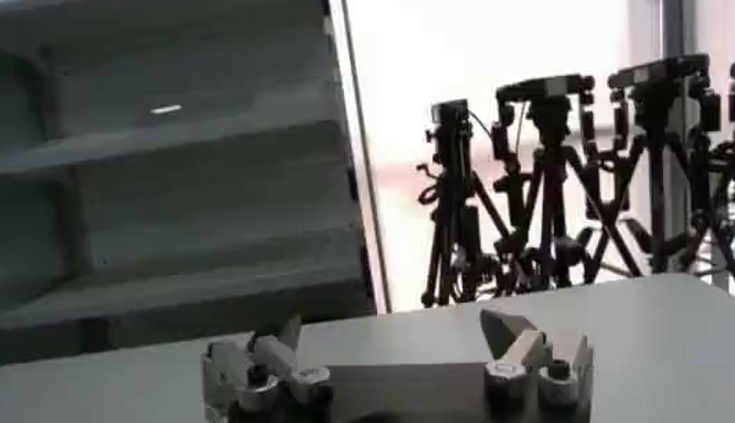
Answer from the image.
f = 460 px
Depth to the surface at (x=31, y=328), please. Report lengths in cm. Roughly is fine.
about 121 cm
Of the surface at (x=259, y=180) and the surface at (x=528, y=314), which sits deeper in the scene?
the surface at (x=259, y=180)
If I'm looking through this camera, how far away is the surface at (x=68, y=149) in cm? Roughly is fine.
about 104 cm
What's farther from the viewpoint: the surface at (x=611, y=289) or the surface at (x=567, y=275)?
the surface at (x=567, y=275)
